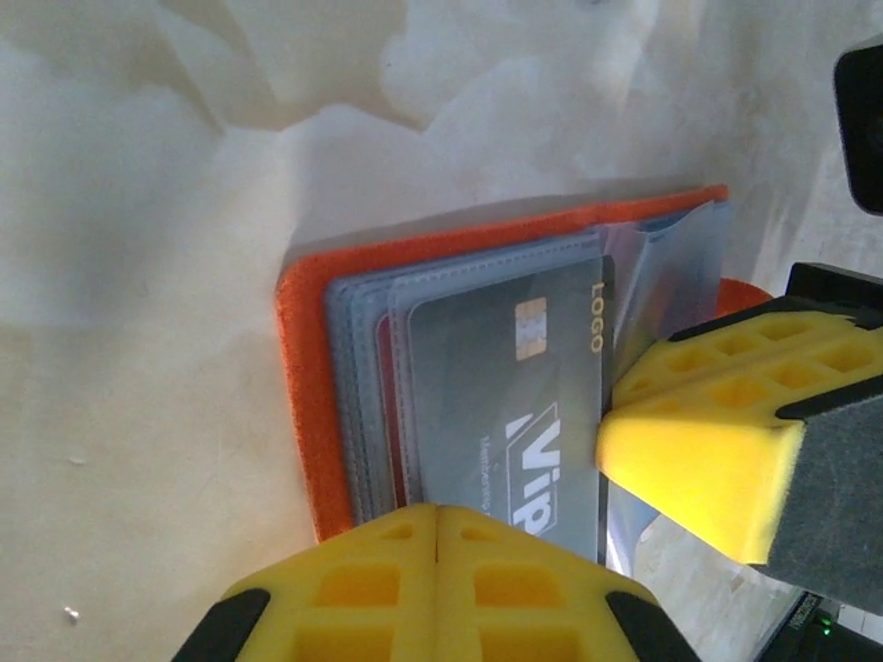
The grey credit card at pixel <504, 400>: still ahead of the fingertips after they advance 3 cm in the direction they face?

No.

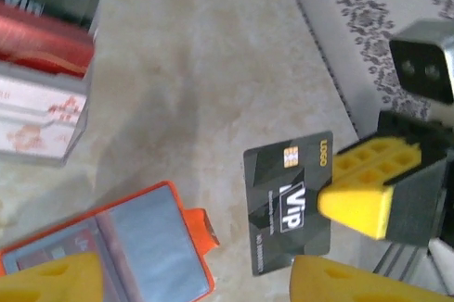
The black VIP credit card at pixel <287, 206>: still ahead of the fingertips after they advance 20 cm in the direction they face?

No.

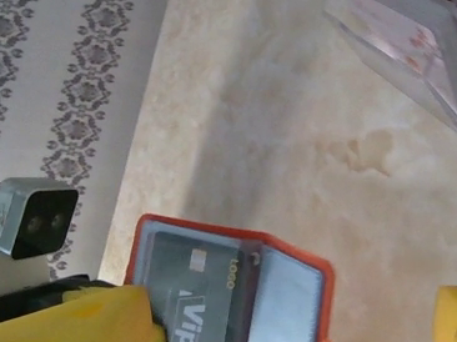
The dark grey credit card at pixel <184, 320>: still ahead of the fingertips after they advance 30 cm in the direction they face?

No.

